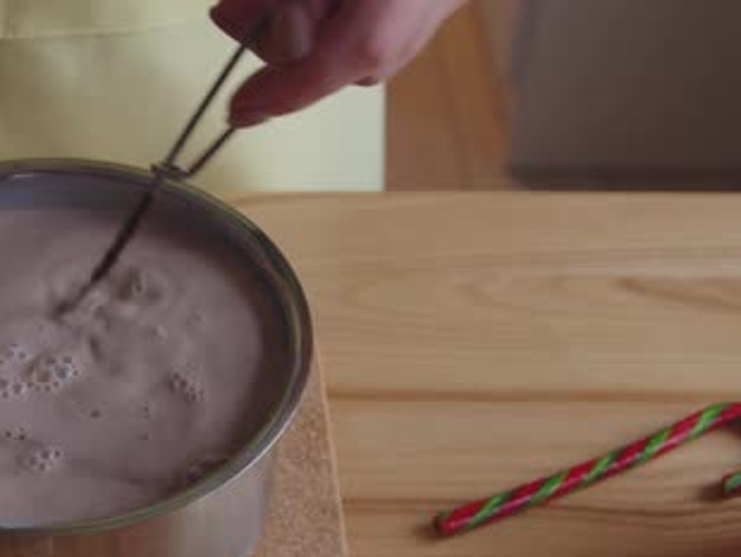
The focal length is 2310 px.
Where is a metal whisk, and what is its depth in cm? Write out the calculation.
Pixel: (173, 166)
Edges: (65, 311), (273, 10)
Apparent size = √((273 - 65)² + (311 - 10)²) = 366 px
Actual size ≈ 12.3 cm
Distance from the camera = focal length · actual size / apparent size = 2310 · 12.3 / 366 = 77.6 cm
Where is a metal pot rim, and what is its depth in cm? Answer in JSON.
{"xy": [65, 527], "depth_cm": 68.4}
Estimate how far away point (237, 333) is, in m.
0.763
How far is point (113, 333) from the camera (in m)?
0.770
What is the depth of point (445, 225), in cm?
88.6
